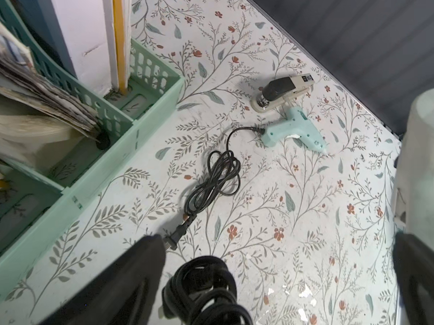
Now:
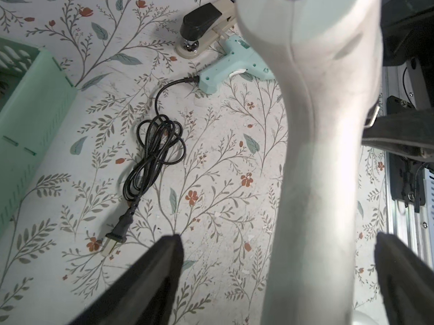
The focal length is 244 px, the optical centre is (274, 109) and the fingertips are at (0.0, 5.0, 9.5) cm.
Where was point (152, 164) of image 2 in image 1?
[213, 190]
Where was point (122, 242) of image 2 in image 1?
[172, 249]
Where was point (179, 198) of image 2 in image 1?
[222, 228]
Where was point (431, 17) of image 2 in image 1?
out of view
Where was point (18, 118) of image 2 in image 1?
[149, 120]
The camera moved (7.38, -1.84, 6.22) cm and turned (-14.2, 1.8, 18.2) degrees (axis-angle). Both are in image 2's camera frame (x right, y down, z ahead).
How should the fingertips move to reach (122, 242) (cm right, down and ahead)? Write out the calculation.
In image 1: (172, 249)
Lens distortion: small
With the camera's turn undone = (172, 249) rotated by (14.2, -1.8, -18.2) degrees = (210, 202)
Shift in x = 210 − 122 = 88 px
Pixels from centre = 210 − 274 = -64 px
Depth = (focal length × move right − pixels from centre × move ahead) / shift = (244 × 7.38 − (-64) × 6.22) / 88 = (1800.72 − (-398.08)) / 88 = 2198.8 / 88 = 25.0 cm
Right of the camera ≈ -15.7 cm
Down from the camera ≈ 12.8 cm
Offset = (right, down, depth) − fingertips = (-15.7, 12.8, 25.0) − (0.0, 5.0, 9.5) = (-15.7, 7.8, 15.5) cm
If I closed now, would that point be between the fingertips? no
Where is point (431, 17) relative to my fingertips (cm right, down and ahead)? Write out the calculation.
In image 1: out of view, so can't triangulate
Depth ≈ 13.8 cm
Right of the camera ≈ 8.9 cm
Down from the camera ≈ -4.9 cm
Offset = (right, down, depth) − fingertips = (8.9, -4.9, 13.8) − (0.0, 5.0, 9.5) = (8.9, -9.9, 4.3) cm
If I closed now, would that point be between the fingertips? no
